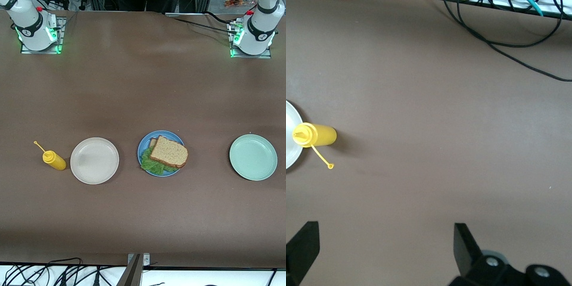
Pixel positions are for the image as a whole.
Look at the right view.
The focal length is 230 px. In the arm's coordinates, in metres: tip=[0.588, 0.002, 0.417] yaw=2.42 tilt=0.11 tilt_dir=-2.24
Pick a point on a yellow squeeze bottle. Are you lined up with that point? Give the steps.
Yellow squeeze bottle: pixel (314, 134)
Where the gripper would land: (399, 165)
Gap right in the image ≈ -0.155 m
Gap up in the image ≈ 0.076 m
Image right, in the arm's axes = (cos(yaw), sin(yaw)) = (cos(2.42), sin(2.42)) = (-0.751, 0.661)
Image up, in the arm's axes = (-sin(yaw), cos(yaw)) = (-0.661, -0.751)
Move = gap right * image right + gap up * image up = -0.155 * (-0.751, 0.661) + 0.076 * (-0.661, -0.751) = (0.066, -0.160) m
Target = tip + move = (0.588, 0.002) + (0.066, -0.160) = (0.654, -0.158) m
Distance to move = sqrt(0.066^2 + (-0.160)^2) = 0.173 m
Lined up (within 0.02 m)? 0.173 >= 0.02, so no
